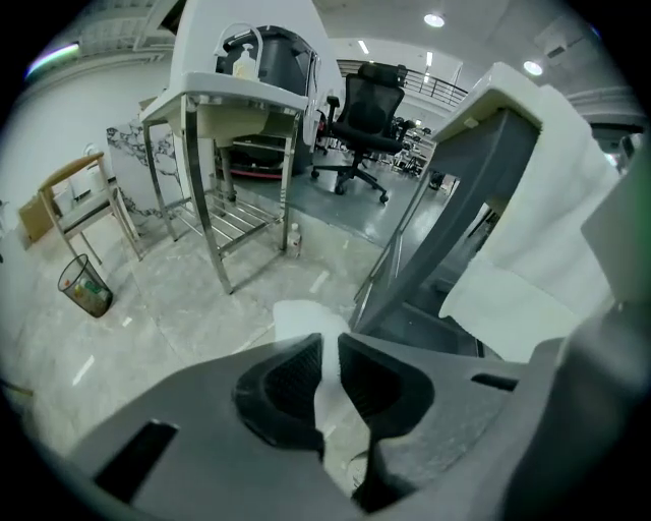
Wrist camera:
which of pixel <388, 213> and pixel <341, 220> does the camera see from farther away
pixel <388, 213>
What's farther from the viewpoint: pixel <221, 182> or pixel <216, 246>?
pixel <221, 182>
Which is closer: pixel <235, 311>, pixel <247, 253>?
pixel <235, 311>
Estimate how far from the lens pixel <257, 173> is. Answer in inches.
34.8
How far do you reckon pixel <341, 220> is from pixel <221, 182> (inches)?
35.4
